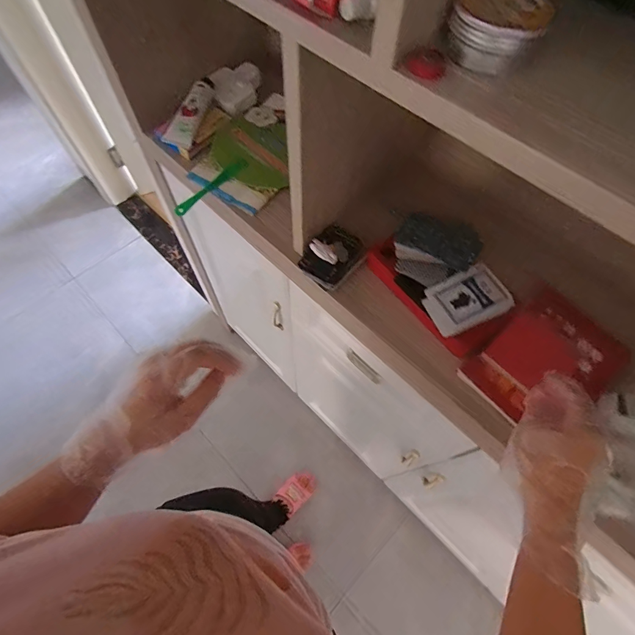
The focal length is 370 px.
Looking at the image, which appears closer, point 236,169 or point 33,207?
point 236,169

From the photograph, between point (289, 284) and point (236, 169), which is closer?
point (236, 169)

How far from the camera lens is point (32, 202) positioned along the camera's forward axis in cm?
205.1

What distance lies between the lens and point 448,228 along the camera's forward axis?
1.605 feet

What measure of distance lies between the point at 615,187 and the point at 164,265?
1651 mm

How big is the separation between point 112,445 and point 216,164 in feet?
1.738

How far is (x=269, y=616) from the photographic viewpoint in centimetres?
22.5

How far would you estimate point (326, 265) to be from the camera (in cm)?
54.1

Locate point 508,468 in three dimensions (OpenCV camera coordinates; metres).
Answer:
(0.171, 0.135, 0.332)

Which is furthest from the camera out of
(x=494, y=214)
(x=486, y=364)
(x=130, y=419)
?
(x=494, y=214)

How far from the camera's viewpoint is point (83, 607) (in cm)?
18.9

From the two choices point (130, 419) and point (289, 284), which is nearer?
point (130, 419)

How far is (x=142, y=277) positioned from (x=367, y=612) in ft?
4.953

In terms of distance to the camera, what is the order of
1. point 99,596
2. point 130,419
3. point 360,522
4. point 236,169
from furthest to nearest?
point 360,522, point 236,169, point 130,419, point 99,596

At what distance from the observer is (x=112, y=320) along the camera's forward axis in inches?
62.73

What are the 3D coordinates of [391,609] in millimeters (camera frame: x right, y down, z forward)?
(213, 838, 1062)

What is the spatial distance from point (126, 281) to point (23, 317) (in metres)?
0.403

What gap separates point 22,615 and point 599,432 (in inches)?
15.96

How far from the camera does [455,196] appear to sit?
1.817 feet

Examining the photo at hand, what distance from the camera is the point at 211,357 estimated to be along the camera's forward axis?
319mm

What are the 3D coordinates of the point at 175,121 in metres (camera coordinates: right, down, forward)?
(-0.251, -0.348, 0.656)

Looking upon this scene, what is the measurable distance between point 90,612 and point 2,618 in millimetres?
37

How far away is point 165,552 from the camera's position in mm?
227
